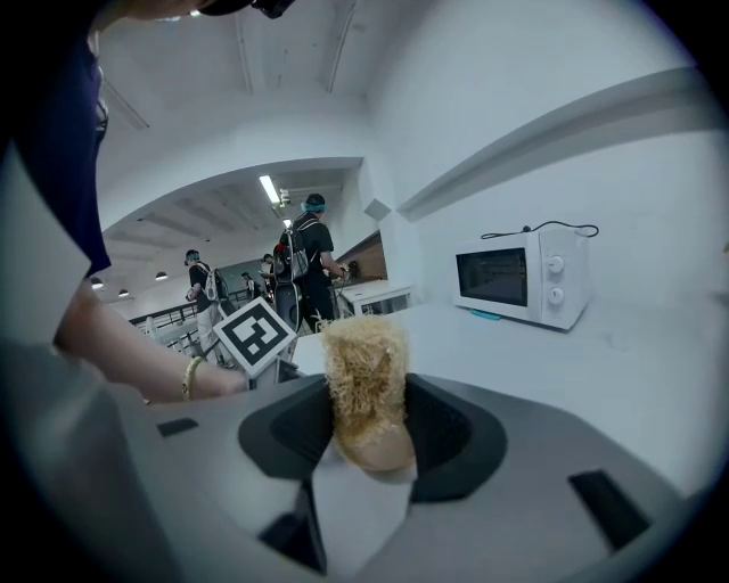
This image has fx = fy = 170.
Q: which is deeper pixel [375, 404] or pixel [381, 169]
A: pixel [381, 169]
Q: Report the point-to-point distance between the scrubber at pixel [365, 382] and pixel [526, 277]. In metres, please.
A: ~0.498m
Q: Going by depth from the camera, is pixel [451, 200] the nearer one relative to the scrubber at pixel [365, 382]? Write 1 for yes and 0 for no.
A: 0
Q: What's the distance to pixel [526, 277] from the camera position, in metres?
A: ~0.356m
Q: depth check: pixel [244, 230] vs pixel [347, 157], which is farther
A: pixel [244, 230]
